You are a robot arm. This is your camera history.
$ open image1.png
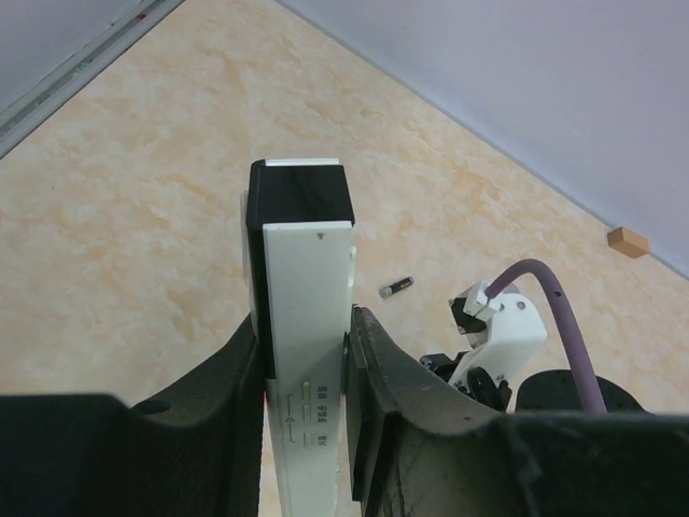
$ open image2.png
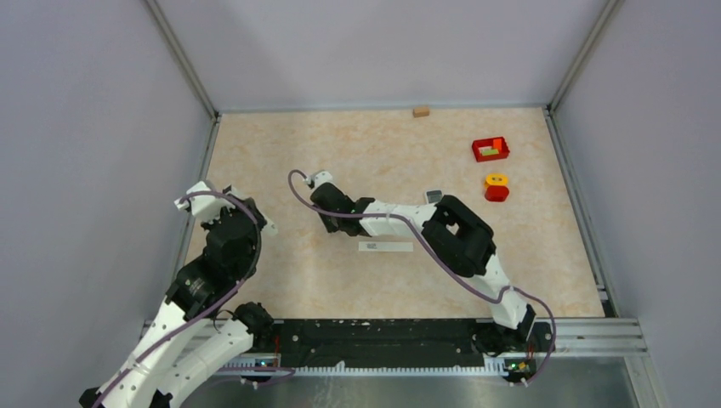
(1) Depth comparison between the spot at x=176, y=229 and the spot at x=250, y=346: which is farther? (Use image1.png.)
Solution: spot at x=176, y=229
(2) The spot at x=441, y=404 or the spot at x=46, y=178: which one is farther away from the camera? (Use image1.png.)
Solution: spot at x=46, y=178
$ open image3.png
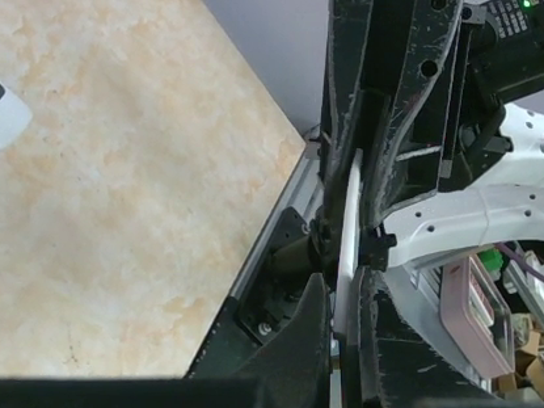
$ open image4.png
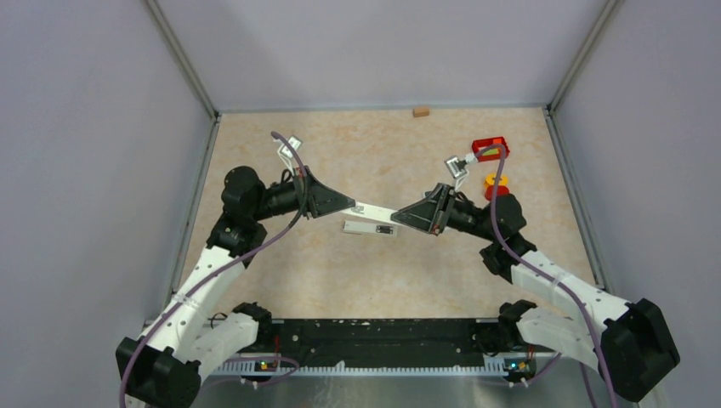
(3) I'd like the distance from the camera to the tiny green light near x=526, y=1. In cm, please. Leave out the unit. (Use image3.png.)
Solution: 32.5
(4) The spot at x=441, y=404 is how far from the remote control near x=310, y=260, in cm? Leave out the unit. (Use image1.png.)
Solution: 3.9
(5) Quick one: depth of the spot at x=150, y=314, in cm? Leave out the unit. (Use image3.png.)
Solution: 50.7
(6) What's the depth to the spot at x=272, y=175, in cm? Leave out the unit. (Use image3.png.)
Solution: 74.2
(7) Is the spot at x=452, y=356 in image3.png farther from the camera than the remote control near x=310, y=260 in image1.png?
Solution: Yep
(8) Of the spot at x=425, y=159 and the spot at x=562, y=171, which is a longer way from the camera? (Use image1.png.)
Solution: spot at x=562, y=171
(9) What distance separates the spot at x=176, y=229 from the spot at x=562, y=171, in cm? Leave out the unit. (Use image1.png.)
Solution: 56.8
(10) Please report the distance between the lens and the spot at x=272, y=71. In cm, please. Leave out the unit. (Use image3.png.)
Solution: 86.8
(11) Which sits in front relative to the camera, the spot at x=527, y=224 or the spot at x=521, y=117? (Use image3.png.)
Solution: spot at x=521, y=117
